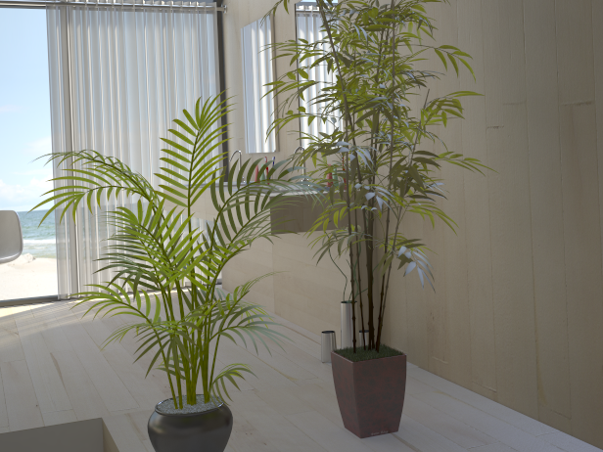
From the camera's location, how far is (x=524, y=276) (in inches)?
120

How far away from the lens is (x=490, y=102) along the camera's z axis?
315 cm

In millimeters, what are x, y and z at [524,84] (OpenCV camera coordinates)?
(776, -491, 2946)

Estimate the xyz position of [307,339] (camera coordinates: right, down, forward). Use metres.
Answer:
(0.04, 0.58, 4.55)

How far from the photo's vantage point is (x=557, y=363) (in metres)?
2.91

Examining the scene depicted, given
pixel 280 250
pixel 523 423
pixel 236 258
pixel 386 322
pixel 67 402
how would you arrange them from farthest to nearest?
pixel 236 258, pixel 280 250, pixel 386 322, pixel 67 402, pixel 523 423

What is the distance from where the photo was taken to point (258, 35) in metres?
5.62

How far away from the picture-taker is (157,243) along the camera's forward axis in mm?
2583

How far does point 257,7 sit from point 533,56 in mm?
3111

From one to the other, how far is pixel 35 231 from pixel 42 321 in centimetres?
1097

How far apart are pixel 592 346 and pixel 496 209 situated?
66cm

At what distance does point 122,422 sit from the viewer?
333 centimetres

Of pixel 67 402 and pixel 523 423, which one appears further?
pixel 67 402

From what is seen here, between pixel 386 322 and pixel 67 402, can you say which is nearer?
pixel 67 402

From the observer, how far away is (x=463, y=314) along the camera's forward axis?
3467 millimetres

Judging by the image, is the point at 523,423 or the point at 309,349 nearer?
the point at 523,423

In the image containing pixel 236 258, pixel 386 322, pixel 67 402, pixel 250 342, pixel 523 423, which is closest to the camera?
pixel 523 423

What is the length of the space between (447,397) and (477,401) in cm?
12

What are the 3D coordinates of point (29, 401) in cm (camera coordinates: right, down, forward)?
(-110, 71, 369)

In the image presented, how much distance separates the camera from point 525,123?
2960mm

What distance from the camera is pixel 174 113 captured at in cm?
630

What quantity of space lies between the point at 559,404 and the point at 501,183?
796 millimetres

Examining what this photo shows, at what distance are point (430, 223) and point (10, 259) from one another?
302 centimetres
